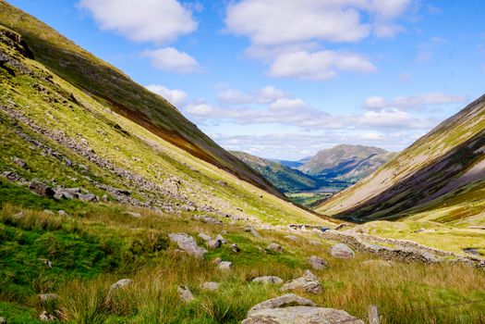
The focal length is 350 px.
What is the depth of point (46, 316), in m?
7.180
